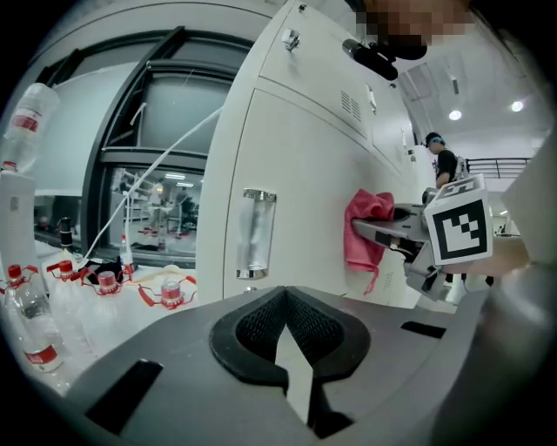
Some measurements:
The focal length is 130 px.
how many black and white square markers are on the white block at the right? one facing the camera
Can you tell if the pale locker door at (305, 165) is closer to the camera than the surface at (231, 290)? no
What's the distance to the surface at (252, 111) from the camera position, in centimeters? 13.6 centimeters
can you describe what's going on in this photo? a gripper with dark jaws is pointed at a big off-white cabinet, while another gripper on the right holds a reddish-pink cloth against it. clear plastic bottles with red caps sit on the left near a dark-framed window. a person in dark clothes is in the background on the right.
Who's farther from the camera here, the metal handle at (257, 233) or the surface at (201, 170)? the surface at (201, 170)
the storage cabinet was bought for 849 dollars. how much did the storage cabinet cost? 849 dollars
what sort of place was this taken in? an indoor lab or workshop
Checking: how far is the surface at (200, 243) from my camera right now, in centimeters? 12.6 centimeters
